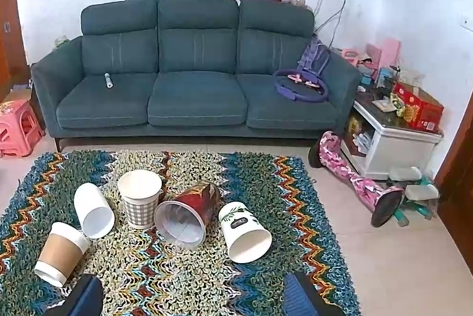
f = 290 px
Query: What's the end-to-end length of the plain white cup at pixel column 94, row 211 (inches)? Round it. Spell it out.
Result: Four inches
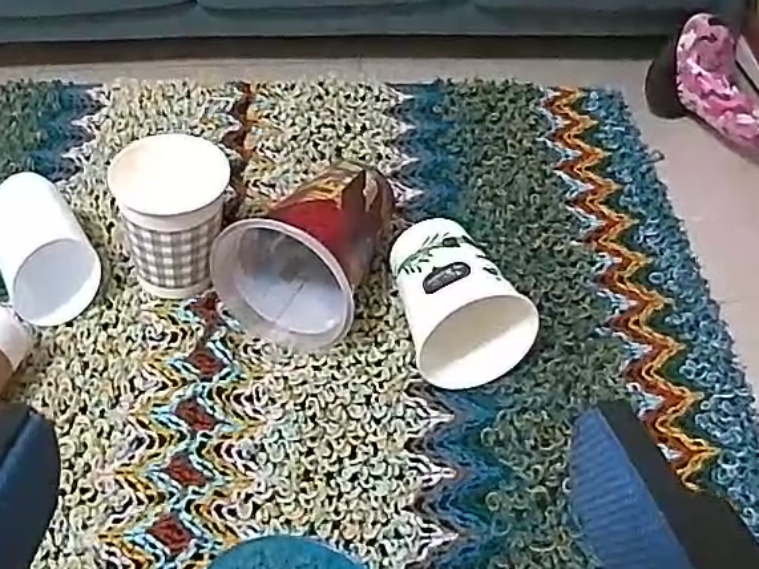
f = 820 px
Query: What's the end-to-end length of the leaf-print white cup at pixel column 460, row 309 (inches)? Round it. Spell it out.
Result: Four inches
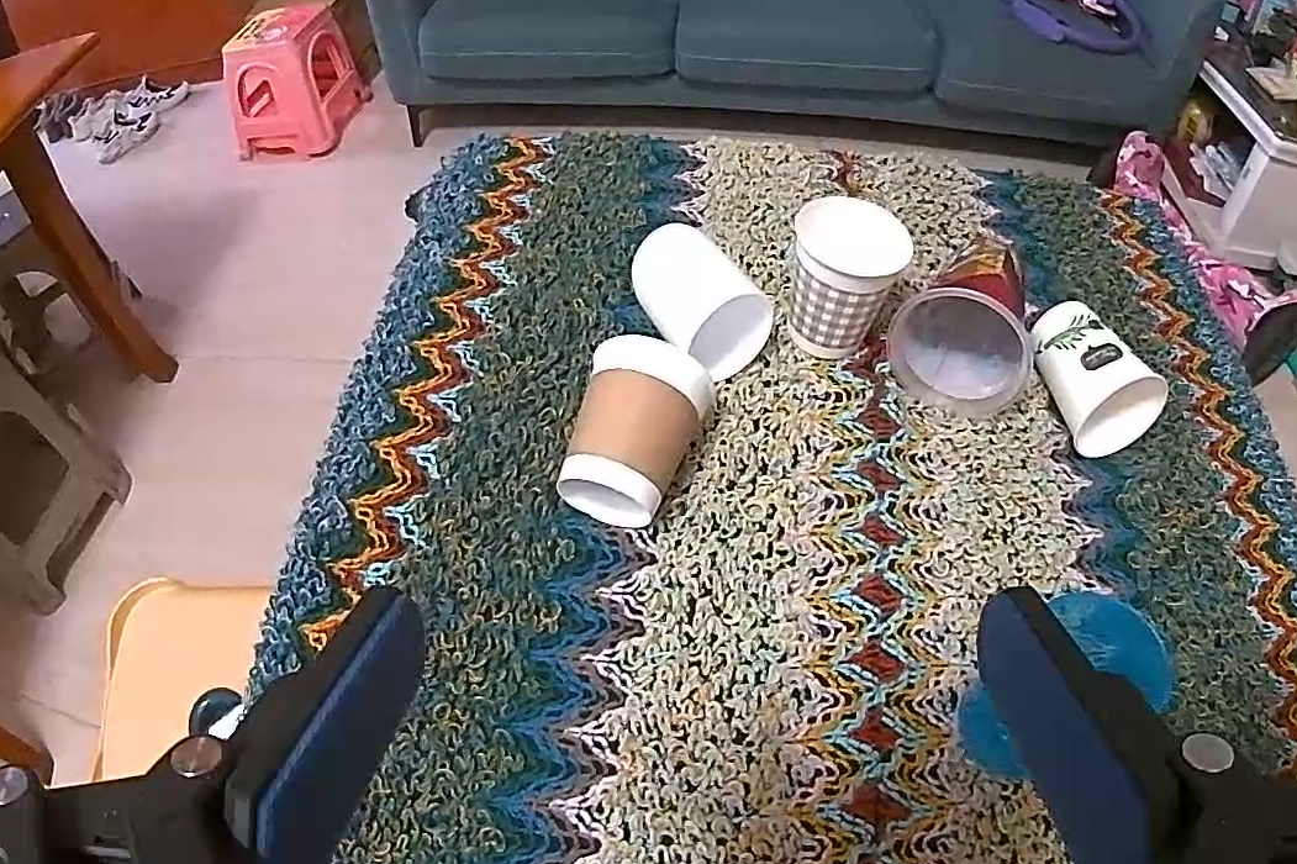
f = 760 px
Query: What's the end-to-end length of the checked cup at pixel column 847, row 282 (inches)? Round it. Spell it out.
Result: Four inches
